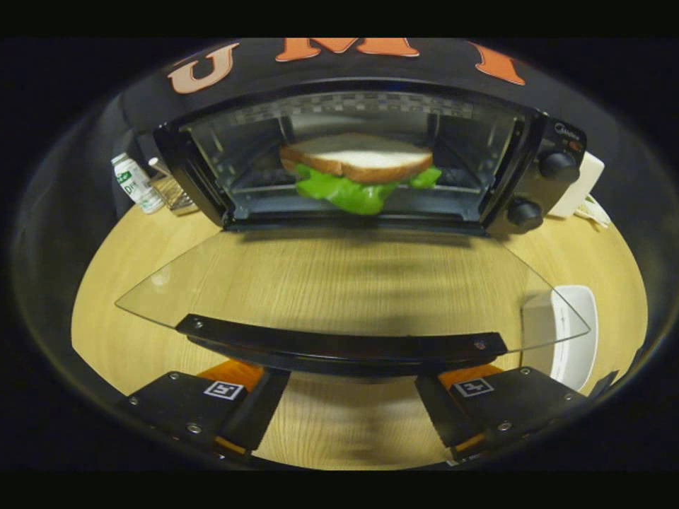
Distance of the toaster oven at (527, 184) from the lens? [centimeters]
Around 13.5 cm

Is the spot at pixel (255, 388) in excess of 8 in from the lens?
No

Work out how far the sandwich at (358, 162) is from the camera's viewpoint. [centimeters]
Around 17.0 cm

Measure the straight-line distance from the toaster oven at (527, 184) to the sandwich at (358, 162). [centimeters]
Around 14.5 cm

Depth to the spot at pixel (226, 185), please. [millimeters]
Around 237 mm

